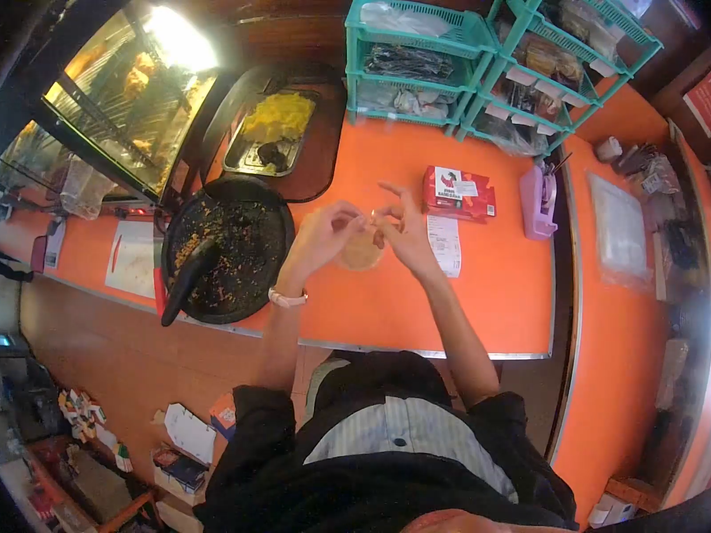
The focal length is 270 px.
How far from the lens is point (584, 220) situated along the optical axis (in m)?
0.551

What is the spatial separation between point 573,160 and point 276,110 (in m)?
0.891

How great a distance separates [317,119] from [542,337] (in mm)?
867

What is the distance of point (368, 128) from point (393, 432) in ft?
2.231

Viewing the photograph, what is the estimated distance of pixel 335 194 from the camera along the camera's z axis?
63.0 centimetres

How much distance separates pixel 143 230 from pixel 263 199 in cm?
39.3

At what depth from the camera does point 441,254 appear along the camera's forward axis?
60.7 centimetres

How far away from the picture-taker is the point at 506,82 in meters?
0.523

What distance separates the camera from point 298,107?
0.650 meters

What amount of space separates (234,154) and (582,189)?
0.995 metres

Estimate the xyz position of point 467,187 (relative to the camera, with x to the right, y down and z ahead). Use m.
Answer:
(0.264, -0.191, 0.591)

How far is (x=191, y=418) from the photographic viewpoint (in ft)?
4.045

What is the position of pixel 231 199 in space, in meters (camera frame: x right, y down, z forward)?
(-0.304, -0.164, 0.607)

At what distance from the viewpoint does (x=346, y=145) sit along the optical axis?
2.124 ft

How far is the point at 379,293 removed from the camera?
667 mm

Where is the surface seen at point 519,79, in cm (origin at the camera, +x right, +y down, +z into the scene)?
(35.8, -42.7, 42.1)

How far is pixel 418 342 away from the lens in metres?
0.701
